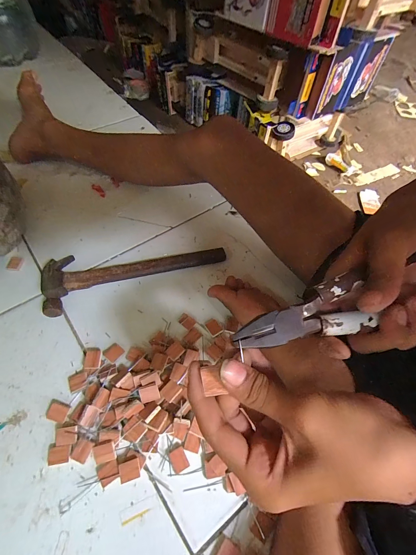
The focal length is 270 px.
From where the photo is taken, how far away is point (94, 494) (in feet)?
0.989

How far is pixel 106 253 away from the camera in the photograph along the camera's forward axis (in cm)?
48.4

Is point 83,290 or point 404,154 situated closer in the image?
point 83,290

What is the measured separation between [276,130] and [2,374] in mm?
804

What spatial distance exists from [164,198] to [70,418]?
1.351 feet

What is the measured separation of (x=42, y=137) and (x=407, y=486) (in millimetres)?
758

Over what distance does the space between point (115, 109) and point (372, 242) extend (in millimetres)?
818

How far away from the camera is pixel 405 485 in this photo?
5.52 inches

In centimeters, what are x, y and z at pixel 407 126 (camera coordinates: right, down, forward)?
(80.6, -61.2, 107.9)

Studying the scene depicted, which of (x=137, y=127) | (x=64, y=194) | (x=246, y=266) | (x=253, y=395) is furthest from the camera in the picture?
(x=137, y=127)

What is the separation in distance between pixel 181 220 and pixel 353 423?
0.454 meters

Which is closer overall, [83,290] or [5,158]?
[83,290]

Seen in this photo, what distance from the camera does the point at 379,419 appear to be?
0.496 feet

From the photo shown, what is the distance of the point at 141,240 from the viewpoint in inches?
19.83

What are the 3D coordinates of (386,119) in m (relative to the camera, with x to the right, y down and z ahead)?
(0.732, -0.650, 1.095)

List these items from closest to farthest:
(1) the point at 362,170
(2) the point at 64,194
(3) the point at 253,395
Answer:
(3) the point at 253,395, (2) the point at 64,194, (1) the point at 362,170

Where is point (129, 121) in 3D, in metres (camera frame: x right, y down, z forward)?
(-0.213, -0.422, 0.723)

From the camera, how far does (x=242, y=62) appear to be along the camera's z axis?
773 mm

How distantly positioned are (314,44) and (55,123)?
598mm

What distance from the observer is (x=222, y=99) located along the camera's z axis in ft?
2.828

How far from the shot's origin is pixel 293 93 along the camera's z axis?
73.2 centimetres

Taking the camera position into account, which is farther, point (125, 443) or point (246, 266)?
point (246, 266)

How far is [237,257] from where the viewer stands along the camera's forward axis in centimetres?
49.2
